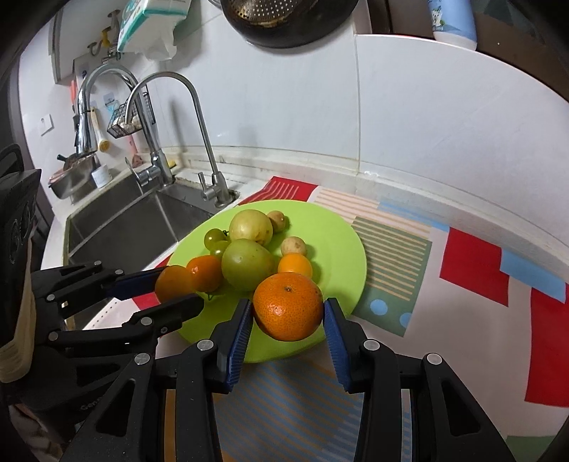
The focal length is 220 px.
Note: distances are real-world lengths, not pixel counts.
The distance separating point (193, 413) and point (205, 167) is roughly 21.8 inches.
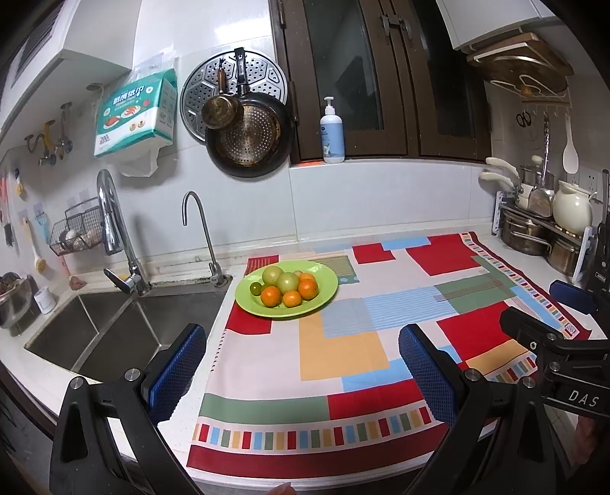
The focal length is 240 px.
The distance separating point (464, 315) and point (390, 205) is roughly 15.2 inches.
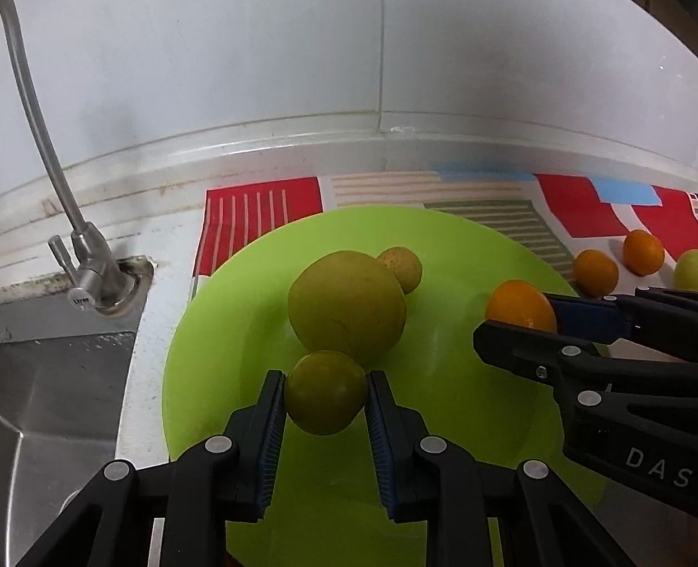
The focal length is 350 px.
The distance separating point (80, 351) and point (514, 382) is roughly 10.5 inches.
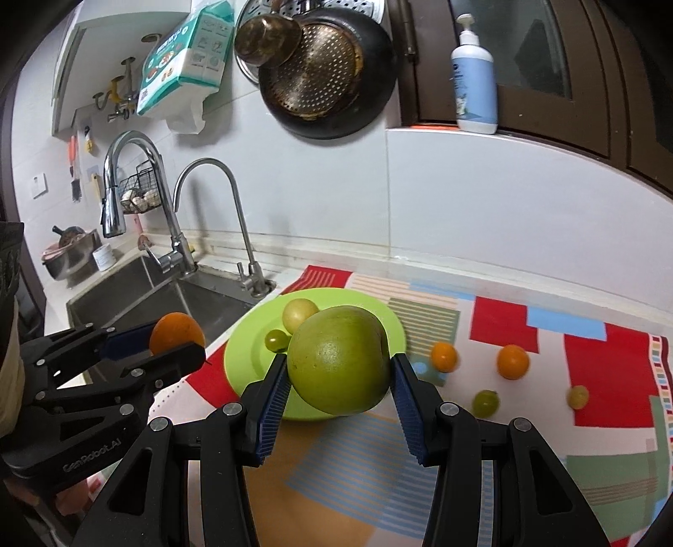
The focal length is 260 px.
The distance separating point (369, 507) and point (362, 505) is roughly 0.2 inches.
